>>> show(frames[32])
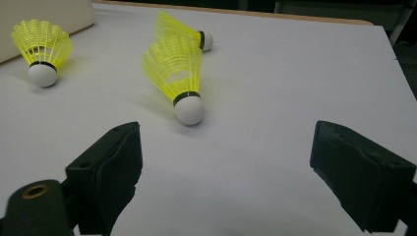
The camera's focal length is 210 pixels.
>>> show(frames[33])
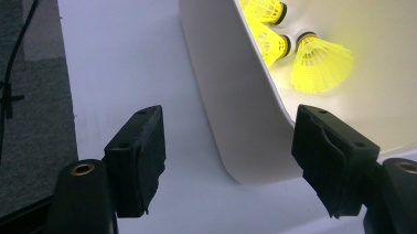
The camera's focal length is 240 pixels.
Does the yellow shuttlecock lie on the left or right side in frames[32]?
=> left
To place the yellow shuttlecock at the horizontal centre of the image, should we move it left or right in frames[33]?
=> left
